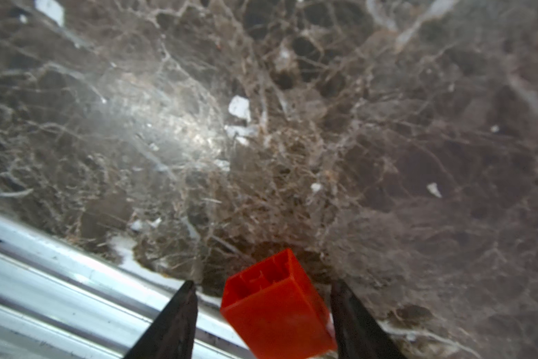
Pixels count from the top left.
**A person stands opposite the camera, facing it. Is 'reach right from the metal rail near (41, 275)' the right advice for getting the single red brick near (278, 319)?**
no

**If I want a cropped picture showing the metal rail near (41, 275) without the single red brick near (278, 319), should I cut from the left or right side?**
right

